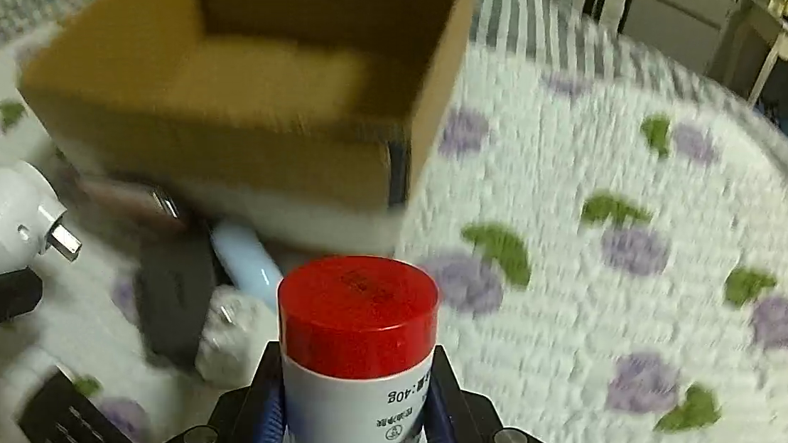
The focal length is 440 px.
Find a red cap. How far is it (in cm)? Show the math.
Location: (359, 318)
Edges: (280, 317), (435, 317)
Apparent span = 435 - 280 = 155 px
Real span: about 3.2 cm
Depth = focal length * real span / apparent span = 440 * 3.2 / 155 = 9.1 cm
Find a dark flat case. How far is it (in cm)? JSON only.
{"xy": [175, 305], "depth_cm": 19.9}
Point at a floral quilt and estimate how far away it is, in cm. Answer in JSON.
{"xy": [605, 319], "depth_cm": 20.7}
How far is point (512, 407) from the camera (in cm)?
18.5
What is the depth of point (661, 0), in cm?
113.2
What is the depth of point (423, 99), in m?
0.151
